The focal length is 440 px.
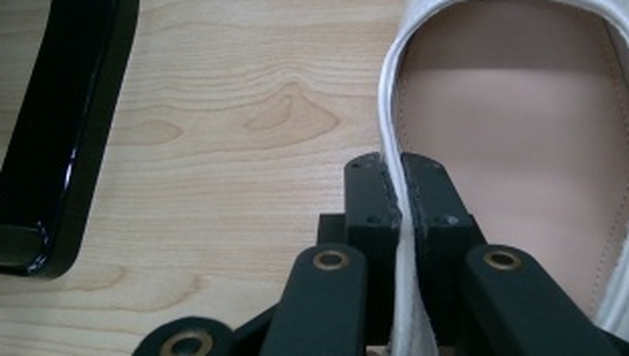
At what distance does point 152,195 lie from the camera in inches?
7.19

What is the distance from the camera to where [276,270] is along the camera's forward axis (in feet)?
0.52

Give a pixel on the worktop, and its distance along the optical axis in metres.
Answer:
(253, 128), 0.175 metres

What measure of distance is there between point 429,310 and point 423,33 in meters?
0.11

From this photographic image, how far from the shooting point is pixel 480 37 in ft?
0.47

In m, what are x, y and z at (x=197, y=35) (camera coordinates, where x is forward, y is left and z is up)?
(0.197, 0.051, 0.063)

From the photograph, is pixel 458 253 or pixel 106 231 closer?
pixel 458 253

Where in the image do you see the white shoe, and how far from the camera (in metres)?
(522, 118), 0.140 metres

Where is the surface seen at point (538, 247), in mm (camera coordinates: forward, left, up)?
(129, -69, -22)

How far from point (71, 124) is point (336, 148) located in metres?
0.11

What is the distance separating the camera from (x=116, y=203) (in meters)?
0.19

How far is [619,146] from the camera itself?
11.9 cm

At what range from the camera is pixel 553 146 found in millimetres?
135

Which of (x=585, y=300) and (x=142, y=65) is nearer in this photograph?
(x=585, y=300)

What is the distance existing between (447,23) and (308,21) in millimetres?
58

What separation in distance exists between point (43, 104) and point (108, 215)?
5.8cm

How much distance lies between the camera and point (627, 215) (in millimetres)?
122

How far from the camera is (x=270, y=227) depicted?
0.530ft

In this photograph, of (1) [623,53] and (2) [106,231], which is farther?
(2) [106,231]
